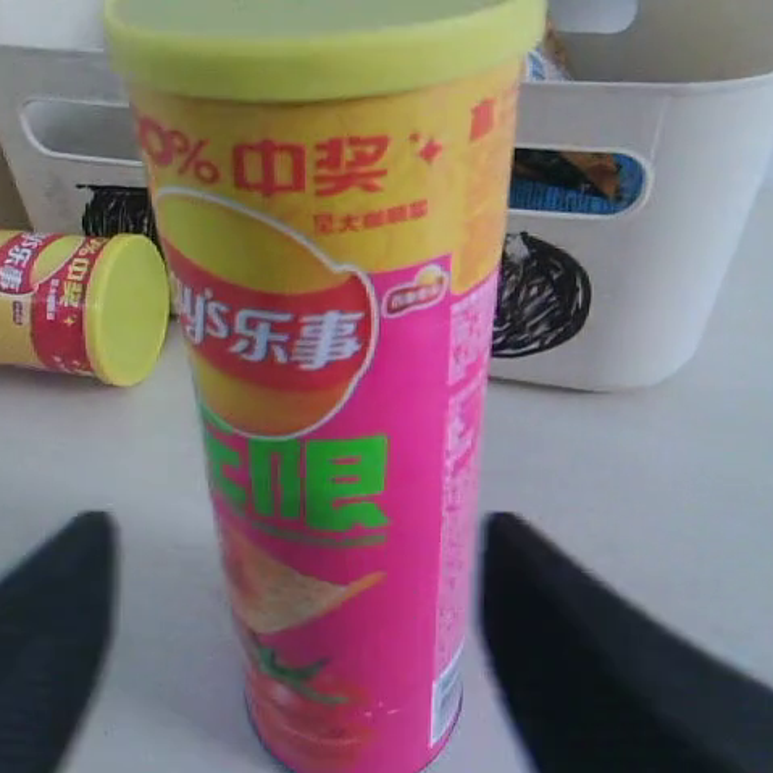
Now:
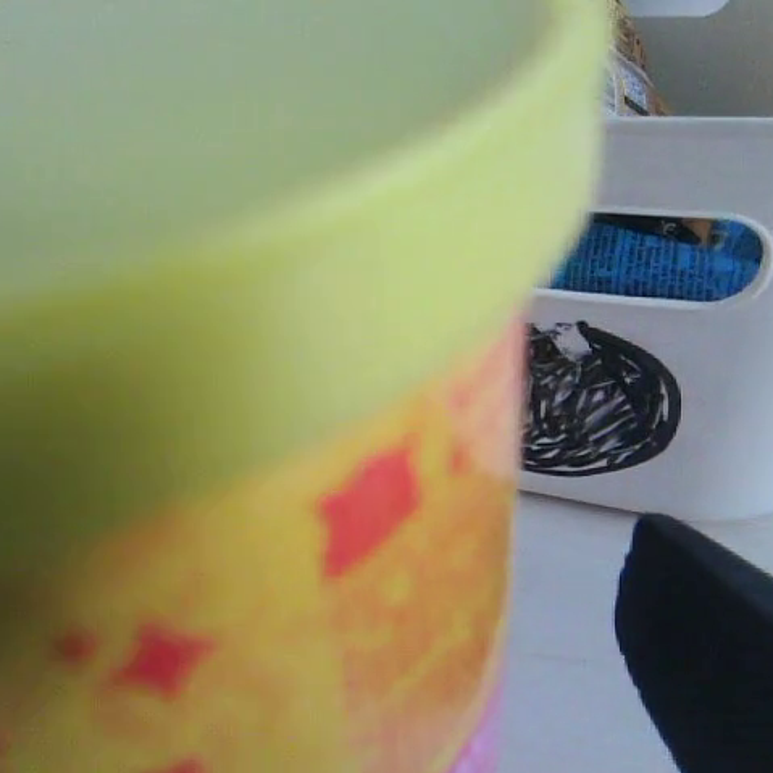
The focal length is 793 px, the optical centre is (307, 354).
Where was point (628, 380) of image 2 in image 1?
[554, 276]
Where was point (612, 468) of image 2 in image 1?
[542, 349]
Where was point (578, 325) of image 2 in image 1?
[521, 234]
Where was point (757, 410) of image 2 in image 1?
[641, 297]
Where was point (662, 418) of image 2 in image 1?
[577, 306]
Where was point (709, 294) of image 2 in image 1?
[608, 209]
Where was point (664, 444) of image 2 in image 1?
[578, 327]
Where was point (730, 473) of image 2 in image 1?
[624, 349]
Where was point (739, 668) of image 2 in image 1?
on the gripper
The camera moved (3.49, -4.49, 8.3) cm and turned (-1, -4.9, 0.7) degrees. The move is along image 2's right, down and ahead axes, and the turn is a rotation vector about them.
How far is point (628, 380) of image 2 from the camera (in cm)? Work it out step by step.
In image 1: (554, 276)
Lens distortion: small
Without the rotation = (554, 276) rotated by (1, 4.9, -0.7) degrees = (630, 256)
Parallax in y = 256 − 380 = -124 px
Pixels from centre = 256 − 354 = -98 px
Depth = (focal length × move down − pixels from centre × move ahead) ÷ parallax = (793 × (-4.49) − (-98) × 8.3) ÷ (-124) = (-3560.57 − (-813.4)) ÷ (-124) = -2747.17 ÷ (-124) = 22.2 cm
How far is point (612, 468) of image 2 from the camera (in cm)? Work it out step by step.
In image 1: (542, 349)
Lens distortion: small
Without the rotation = (542, 349) rotated by (1, 4.9, -0.7) degrees = (618, 331)
Parallax in y = 331 − 468 = -137 px
Pixels from centre = 331 − 354 = -23 px
Depth = (focal length × move down − pixels from centre × move ahead) ÷ parallax = (793 × (-4.49) − (-23) × 8.3) ÷ (-137) = (-3560.57 − (-190.9)) ÷ (-137) = -3369.67 ÷ (-137) = 24.6 cm
